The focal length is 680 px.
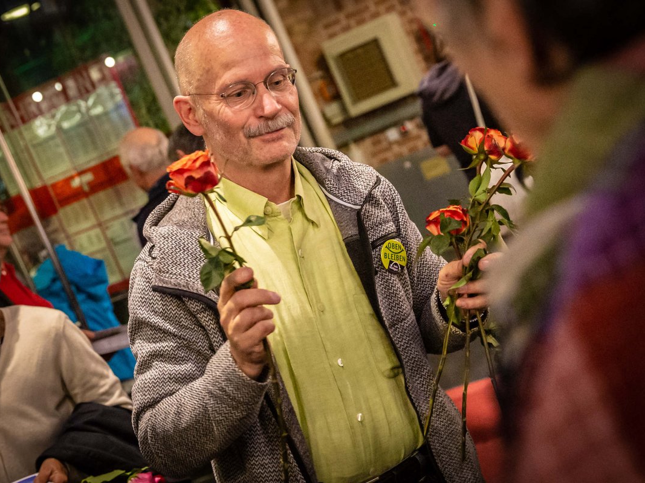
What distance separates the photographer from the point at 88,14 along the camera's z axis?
5.31 metres

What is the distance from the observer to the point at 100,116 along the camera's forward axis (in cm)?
549

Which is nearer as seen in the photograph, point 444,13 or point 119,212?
point 444,13

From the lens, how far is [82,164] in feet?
18.4

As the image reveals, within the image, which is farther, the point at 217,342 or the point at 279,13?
the point at 279,13

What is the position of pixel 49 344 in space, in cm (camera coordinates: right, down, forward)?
(-107, 41, 268)

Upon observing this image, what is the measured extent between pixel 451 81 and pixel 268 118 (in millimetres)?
1852

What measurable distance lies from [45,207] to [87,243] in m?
0.45

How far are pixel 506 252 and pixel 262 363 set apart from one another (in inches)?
36.4

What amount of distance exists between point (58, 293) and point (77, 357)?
2779 millimetres

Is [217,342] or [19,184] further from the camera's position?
[19,184]

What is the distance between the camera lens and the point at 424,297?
74.3 inches

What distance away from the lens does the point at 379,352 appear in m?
1.71

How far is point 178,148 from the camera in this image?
3.22m

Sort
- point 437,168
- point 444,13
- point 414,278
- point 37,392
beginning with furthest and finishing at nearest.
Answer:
1. point 437,168
2. point 37,392
3. point 414,278
4. point 444,13

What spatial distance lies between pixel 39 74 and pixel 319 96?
2.22m

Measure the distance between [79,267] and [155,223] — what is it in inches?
150

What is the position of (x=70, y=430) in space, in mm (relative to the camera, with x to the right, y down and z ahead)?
(-930, 699, 2510)

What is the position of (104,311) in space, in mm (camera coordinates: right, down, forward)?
(-1660, 536, 5177)

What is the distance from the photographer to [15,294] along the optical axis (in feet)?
12.5

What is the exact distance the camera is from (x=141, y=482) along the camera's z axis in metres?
2.07

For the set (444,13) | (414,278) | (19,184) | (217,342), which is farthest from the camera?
(19,184)

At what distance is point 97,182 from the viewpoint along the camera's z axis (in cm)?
559
